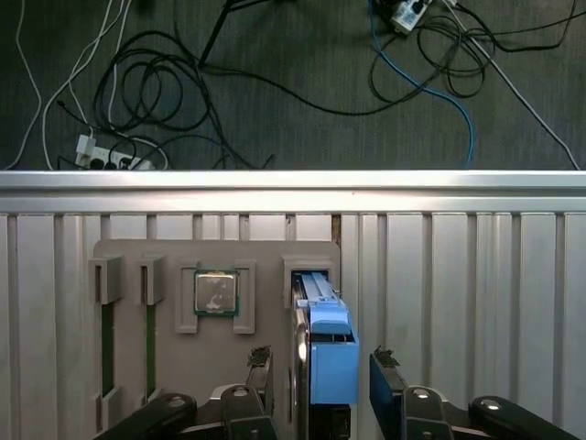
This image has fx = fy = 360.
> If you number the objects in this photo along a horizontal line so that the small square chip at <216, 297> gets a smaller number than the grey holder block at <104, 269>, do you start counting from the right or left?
right
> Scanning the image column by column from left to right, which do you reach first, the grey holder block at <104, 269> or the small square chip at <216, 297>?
the grey holder block
